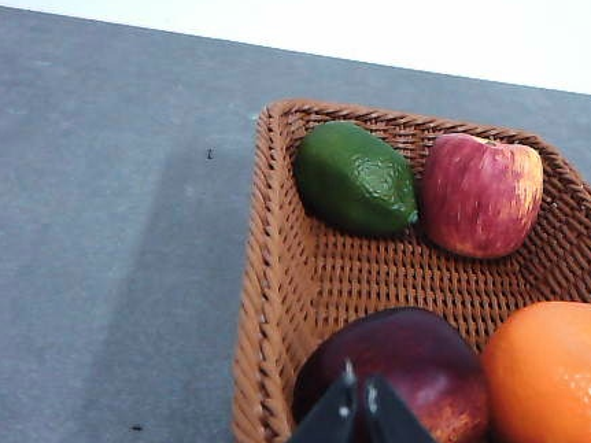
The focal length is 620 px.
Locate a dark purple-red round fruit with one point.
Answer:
(395, 376)

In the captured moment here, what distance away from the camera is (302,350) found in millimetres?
266

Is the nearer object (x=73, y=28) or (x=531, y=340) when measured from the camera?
(x=531, y=340)

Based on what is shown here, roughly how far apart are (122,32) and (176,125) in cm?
23.2

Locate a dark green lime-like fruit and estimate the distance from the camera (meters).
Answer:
[354,177], 0.348 meters

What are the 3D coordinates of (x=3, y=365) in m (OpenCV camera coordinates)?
(-0.120, 0.060, 0.273)

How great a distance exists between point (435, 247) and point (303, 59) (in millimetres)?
382

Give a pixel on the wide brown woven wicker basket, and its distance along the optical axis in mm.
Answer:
(272, 329), 215 mm

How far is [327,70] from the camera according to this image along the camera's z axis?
26.68 inches

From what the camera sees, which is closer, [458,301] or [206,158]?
[458,301]

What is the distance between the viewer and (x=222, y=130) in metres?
0.50

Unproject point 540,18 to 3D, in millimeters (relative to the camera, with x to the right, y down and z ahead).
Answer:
(276, -229, 688)

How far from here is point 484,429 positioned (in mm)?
207

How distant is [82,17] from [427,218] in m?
0.49

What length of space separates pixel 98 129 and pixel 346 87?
0.27m

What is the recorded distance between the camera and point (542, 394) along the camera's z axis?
0.684 ft

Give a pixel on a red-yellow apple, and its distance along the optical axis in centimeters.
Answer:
(483, 195), 32.9 centimeters

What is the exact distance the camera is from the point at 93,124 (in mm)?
479

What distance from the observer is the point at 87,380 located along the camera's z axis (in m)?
0.27

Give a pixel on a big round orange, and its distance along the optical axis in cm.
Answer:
(583,391), 20.3 cm

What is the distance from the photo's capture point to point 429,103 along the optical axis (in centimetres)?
63.3

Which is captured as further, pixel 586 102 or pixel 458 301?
pixel 586 102
